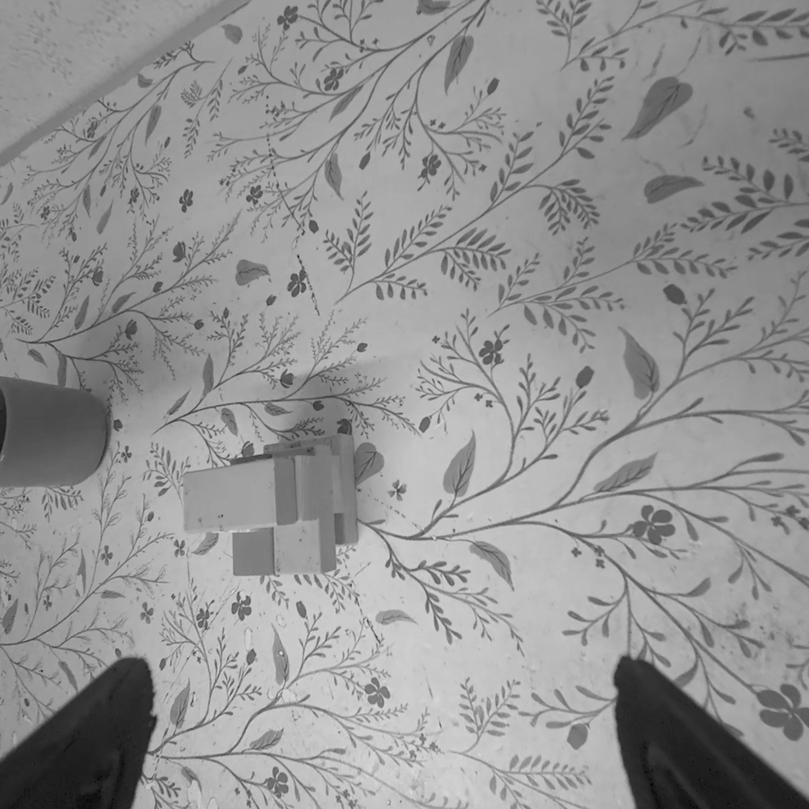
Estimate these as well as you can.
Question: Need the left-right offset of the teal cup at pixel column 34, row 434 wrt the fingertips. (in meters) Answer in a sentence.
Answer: The side offset from the fingertips to the teal cup at pixel column 34, row 434 works out to 0.248 m left.

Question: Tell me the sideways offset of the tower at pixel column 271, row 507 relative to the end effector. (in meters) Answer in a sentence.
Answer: The off-center distance of the tower at pixel column 271, row 507 from the gripper centerline is 0.049 m left.

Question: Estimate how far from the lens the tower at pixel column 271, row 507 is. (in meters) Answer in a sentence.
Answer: Along the camera's viewing axis, the tower at pixel column 271, row 507 is 0.218 m out.

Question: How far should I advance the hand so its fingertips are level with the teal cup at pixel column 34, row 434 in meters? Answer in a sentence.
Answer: The fingertips would come level with the teal cup at pixel column 34, row 434 after a forward move of 0.245 m.

